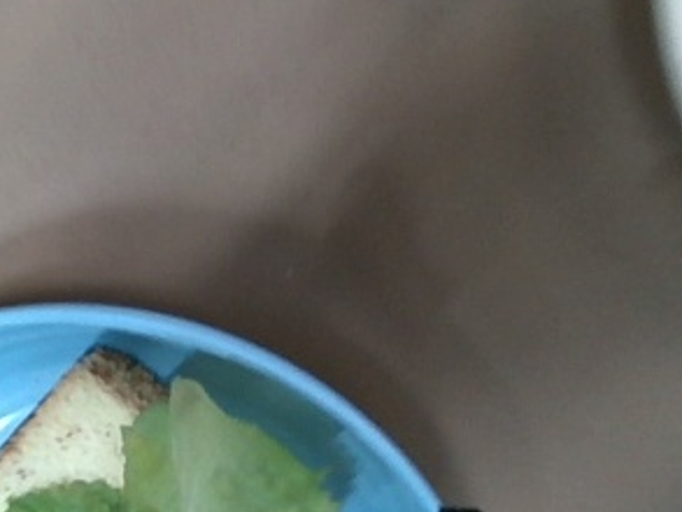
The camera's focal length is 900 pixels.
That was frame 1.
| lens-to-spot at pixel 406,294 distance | 22.8cm |
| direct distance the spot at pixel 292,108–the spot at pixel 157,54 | 3.4cm |
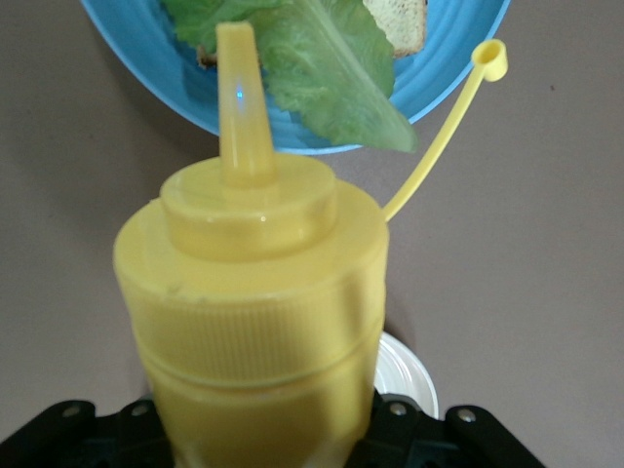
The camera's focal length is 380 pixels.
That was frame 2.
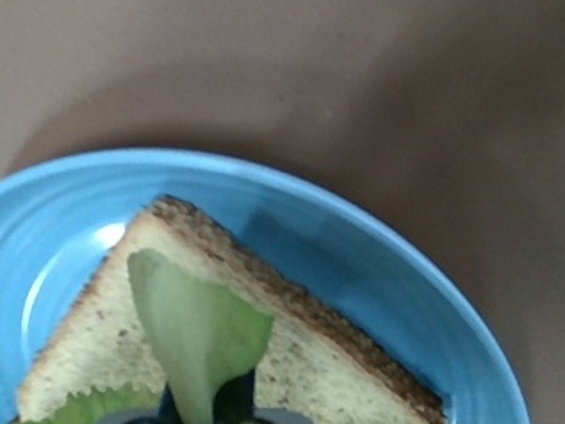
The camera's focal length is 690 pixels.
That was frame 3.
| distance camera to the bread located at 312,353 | 18.3cm |
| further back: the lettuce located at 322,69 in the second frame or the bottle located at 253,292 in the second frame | the lettuce |
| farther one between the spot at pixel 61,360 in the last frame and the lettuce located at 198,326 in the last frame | the spot at pixel 61,360 in the last frame |
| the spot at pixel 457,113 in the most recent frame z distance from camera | 17.9cm |
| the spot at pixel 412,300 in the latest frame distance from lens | 19.3cm |
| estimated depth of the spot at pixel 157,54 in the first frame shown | 20.5cm |
